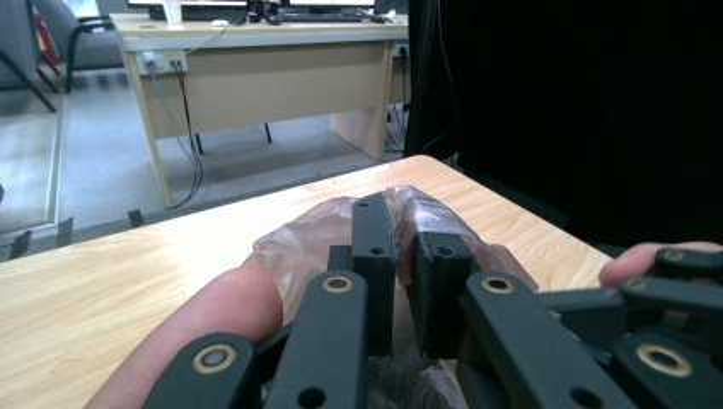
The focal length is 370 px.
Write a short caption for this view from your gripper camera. Gripper over a plastic bag on a wooden table
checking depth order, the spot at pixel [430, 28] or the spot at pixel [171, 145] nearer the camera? the spot at pixel [430, 28]
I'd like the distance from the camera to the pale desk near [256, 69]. approx. 5.1 feet
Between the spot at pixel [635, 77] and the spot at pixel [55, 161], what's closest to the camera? the spot at pixel [635, 77]
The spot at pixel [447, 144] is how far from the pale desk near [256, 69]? approx. 2.9 feet
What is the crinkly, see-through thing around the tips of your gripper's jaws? A plastic bag
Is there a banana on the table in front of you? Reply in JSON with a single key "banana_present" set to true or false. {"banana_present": false}
